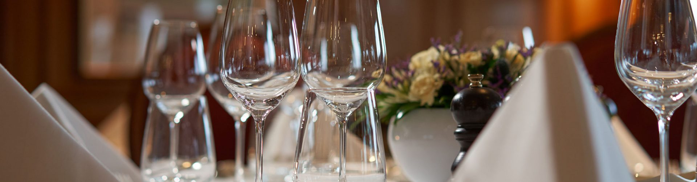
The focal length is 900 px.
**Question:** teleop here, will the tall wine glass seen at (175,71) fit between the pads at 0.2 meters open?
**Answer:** Yep.

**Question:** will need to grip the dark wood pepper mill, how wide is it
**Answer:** About 0.05 meters.

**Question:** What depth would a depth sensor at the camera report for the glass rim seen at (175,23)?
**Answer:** It's about 1.28 meters away.

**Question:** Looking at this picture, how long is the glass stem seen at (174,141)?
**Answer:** Probably 0.08 meters.

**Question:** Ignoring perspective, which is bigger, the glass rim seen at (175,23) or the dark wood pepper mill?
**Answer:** That would be the dark wood pepper mill.

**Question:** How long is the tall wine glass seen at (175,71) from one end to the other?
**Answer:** Around 0.20 meters long.

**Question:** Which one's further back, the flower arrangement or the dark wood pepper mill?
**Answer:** The flower arrangement lies farther out.

